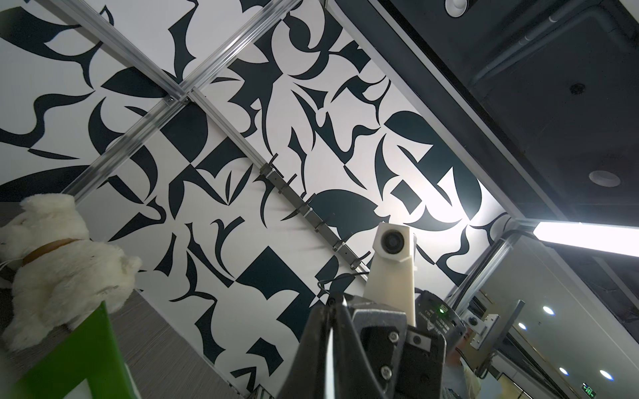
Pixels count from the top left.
Could you estimate how far the spot at (238, 224) is from the camera? Answer: 68.2 centimetres.
Could you estimate how far the spot at (102, 66) is from the camera? Answer: 47.1 centimetres.
Could you estimate how far the spot at (224, 353) is from the camera? Answer: 66.0 centimetres.
Could you estimate how far the spot at (248, 328) is from the camera? Answer: 66.9 centimetres.
